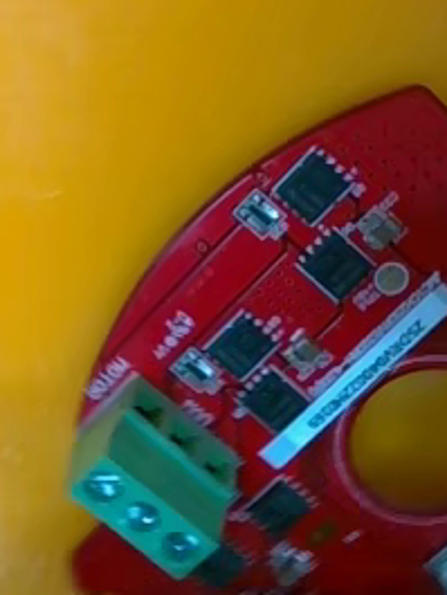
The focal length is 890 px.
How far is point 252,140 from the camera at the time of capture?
90 mm

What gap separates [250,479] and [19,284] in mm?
34

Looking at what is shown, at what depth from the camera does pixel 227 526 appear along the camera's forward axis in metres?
0.105

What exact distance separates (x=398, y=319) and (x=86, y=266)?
0.112 feet

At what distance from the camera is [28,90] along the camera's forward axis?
0.086 metres

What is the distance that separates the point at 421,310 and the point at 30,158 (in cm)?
4.4

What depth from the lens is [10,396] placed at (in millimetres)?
103

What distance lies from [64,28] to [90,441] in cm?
4.3

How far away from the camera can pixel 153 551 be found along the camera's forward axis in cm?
9.3

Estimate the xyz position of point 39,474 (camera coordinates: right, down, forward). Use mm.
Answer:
(-22, 21, 109)

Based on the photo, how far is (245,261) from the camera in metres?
0.093

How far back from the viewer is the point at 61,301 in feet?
0.322

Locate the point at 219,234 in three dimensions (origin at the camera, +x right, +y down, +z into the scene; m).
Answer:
(0.000, -0.007, 0.093)

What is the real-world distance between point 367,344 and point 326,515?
0.022m

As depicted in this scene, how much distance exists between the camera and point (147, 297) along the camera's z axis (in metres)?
0.095

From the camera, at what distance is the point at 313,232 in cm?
9.2

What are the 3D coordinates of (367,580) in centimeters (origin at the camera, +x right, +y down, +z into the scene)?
(1.7, 3.4, 10.9)
